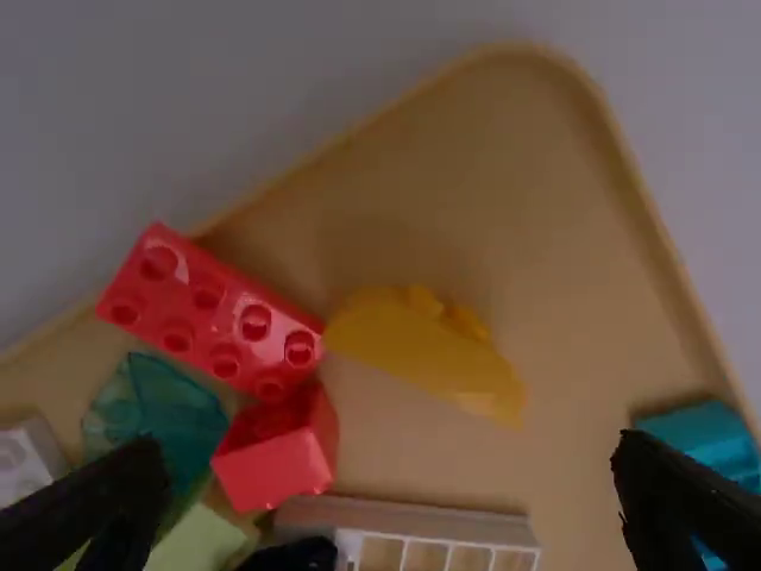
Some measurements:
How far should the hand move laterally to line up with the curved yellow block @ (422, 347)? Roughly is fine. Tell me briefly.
That's 1cm right.
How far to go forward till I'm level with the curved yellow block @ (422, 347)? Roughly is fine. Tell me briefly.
Roughly 4cm.
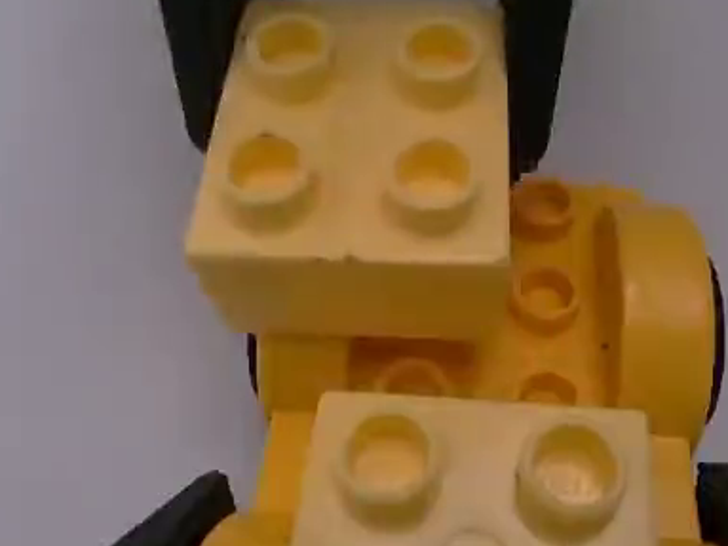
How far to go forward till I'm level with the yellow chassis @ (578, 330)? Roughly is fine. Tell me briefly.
Roughly 1cm.
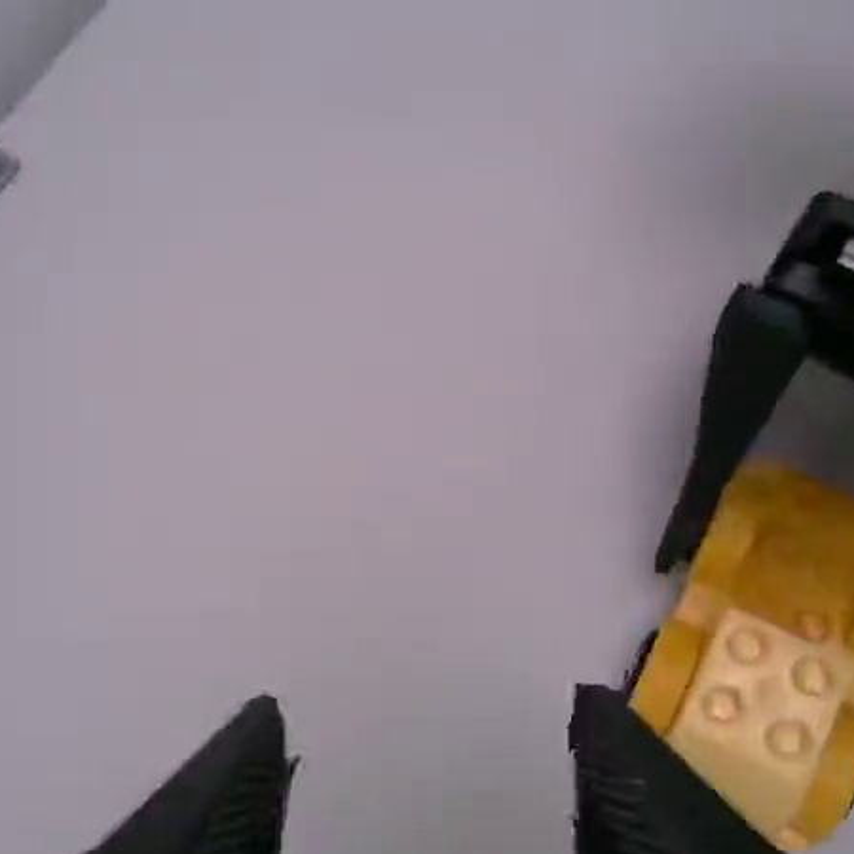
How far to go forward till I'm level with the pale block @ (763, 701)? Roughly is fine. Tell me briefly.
Roughly 7cm.
